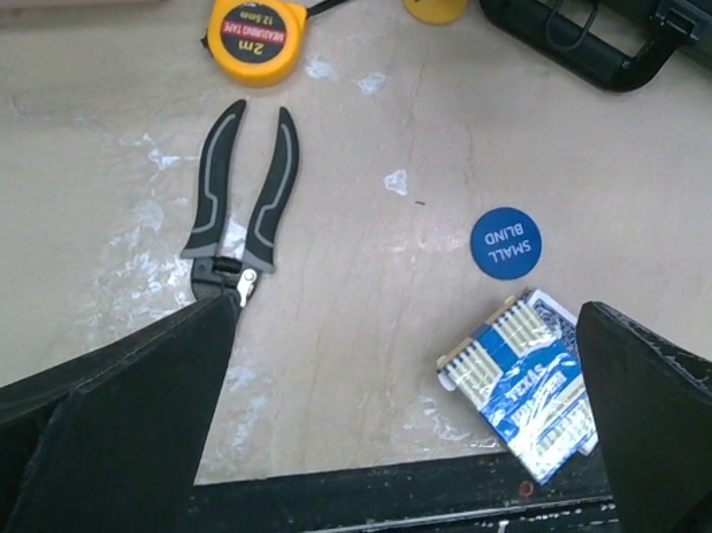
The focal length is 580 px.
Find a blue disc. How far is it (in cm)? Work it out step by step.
Location: (507, 234)
Edge pixels: (505, 207), (505, 279)
Apparent size = 279 - 207 = 72 px
True size: about 4.9 cm
Depth = focal length * true size / apparent size = 580 * 4.9 / 72 = 39.5 cm
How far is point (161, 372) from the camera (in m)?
0.11
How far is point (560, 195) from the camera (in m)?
0.41
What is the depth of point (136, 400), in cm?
9.8
